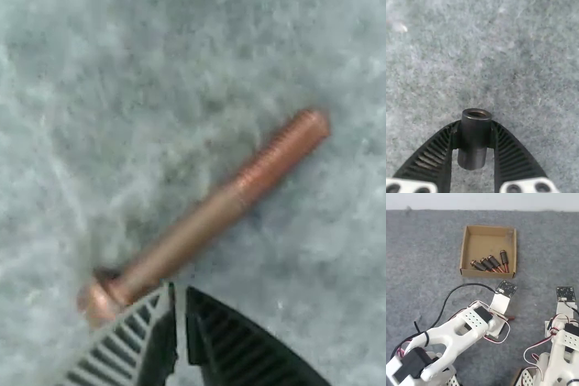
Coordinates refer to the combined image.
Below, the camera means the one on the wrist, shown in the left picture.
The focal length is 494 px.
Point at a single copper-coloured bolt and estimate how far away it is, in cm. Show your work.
Location: (208, 219)
Edge pixels: (83, 312), (328, 120)
Size in pixels = sqrt((328 - 83)**2 + (312 - 120)**2) = 311 px
True size ~ 7.9 cm
Distance = focal length * true size / size in pixels = 494 * 7.9 / 311 = 12.5 cm
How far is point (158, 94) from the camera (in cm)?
11.9
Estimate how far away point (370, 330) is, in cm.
13.6
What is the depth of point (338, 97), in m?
0.121
